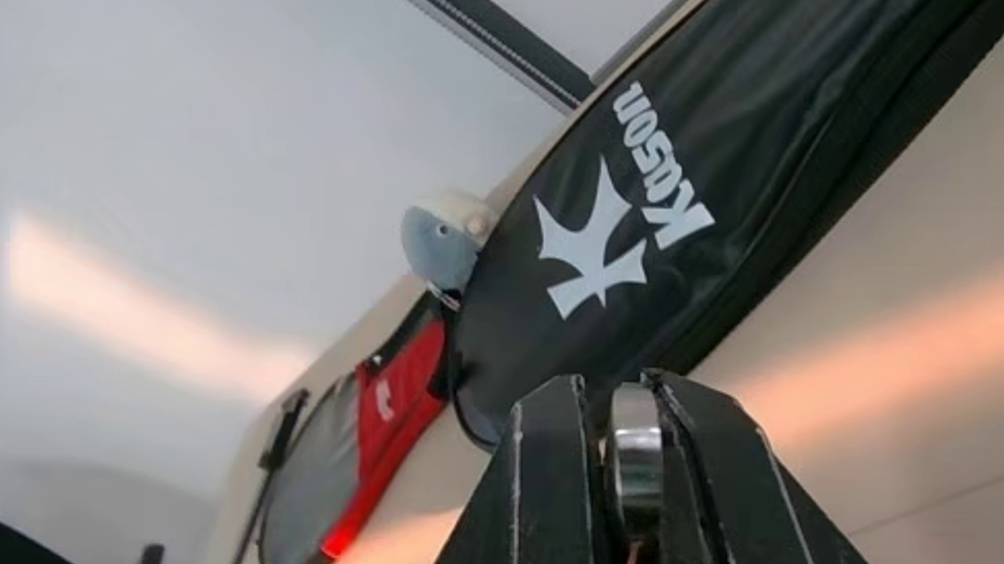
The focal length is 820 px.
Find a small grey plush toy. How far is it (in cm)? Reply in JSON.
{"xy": [449, 226], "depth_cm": 54.9}
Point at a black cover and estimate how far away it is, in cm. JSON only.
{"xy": [748, 129], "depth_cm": 34.8}
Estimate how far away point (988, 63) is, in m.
0.303
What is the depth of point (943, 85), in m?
0.310
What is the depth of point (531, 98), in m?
0.840
